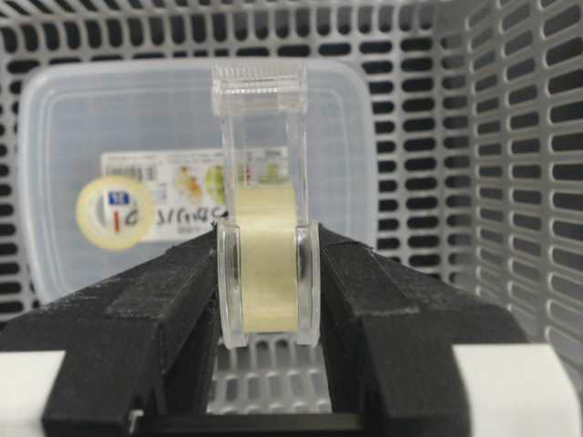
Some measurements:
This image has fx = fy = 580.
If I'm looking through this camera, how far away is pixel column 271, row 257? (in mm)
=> 139 mm
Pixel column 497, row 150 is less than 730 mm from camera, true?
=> Yes
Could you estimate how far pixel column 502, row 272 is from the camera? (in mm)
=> 386 mm
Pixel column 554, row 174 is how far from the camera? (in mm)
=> 352 mm
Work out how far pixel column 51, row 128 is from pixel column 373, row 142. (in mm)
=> 187 mm
